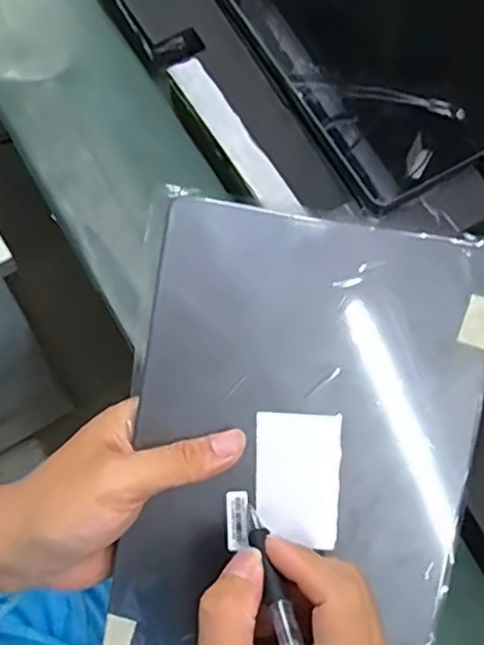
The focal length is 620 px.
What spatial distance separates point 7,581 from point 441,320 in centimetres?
24.9

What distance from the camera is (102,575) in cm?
30.4

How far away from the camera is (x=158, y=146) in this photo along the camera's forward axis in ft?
1.391

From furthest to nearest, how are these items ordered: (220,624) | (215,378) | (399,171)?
(399,171) → (215,378) → (220,624)

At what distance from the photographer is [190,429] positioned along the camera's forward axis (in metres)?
0.300

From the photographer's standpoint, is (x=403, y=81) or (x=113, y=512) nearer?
(x=113, y=512)

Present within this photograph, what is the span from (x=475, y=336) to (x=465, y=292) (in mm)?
22

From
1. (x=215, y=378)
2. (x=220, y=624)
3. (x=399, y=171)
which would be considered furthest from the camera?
(x=399, y=171)

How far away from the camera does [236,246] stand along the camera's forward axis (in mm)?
305

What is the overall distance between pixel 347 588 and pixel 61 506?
128mm

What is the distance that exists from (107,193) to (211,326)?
0.523ft

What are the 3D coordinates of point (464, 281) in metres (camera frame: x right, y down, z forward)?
(0.107, -0.018, 0.315)

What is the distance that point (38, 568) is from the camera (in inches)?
11.08

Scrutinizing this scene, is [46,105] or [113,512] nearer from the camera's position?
[113,512]

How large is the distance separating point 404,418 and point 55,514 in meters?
0.175

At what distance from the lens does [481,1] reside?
1.426 ft

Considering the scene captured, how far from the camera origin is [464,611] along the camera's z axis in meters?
0.343

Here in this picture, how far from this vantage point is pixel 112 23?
43.8cm

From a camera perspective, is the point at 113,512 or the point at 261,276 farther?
the point at 261,276

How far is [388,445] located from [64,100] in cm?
31.2

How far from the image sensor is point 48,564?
280 mm

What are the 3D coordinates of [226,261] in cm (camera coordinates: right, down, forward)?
(-0.8, -2.8, 30.5)

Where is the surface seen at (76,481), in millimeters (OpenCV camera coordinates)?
(-75, 72, 272)
